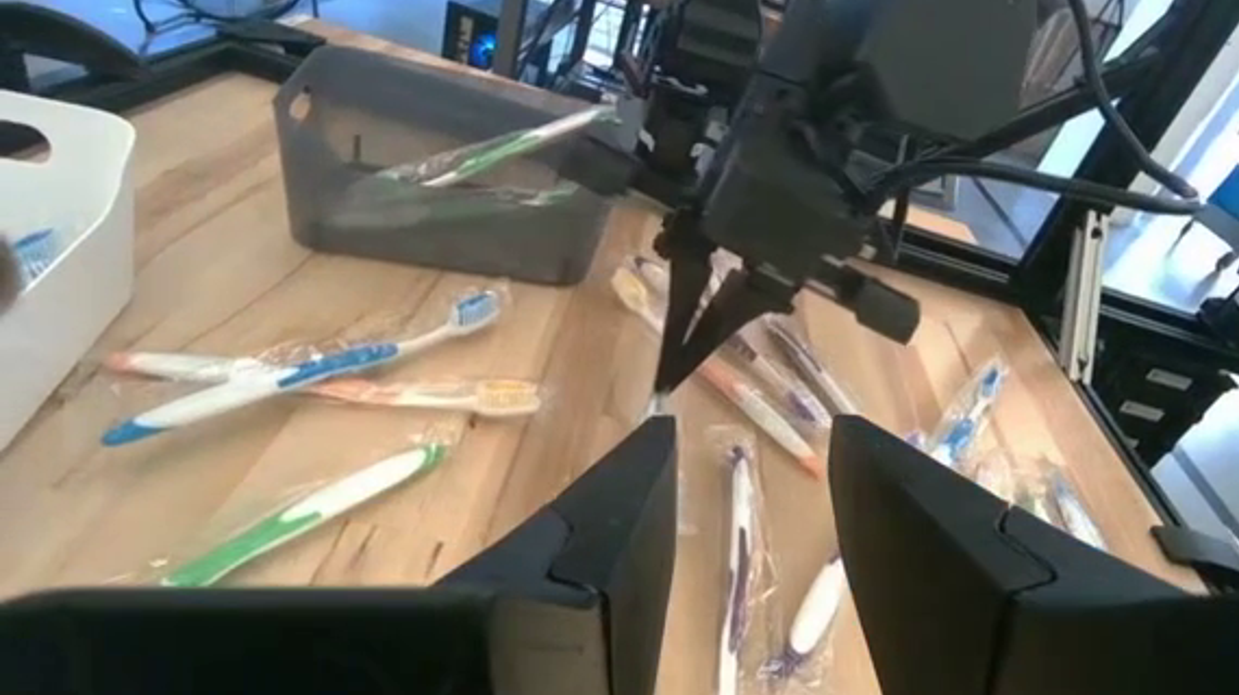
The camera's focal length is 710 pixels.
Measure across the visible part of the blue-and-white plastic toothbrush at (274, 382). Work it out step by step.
Actual size ≈ 18.4 cm
Opposite edges: (105, 442), (501, 303)
Size in the image = sqrt((501 - 105)^2 + (442 - 303)^2) = 420 px
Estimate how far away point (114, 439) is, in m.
0.257
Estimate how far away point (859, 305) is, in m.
0.322
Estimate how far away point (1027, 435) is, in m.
0.478
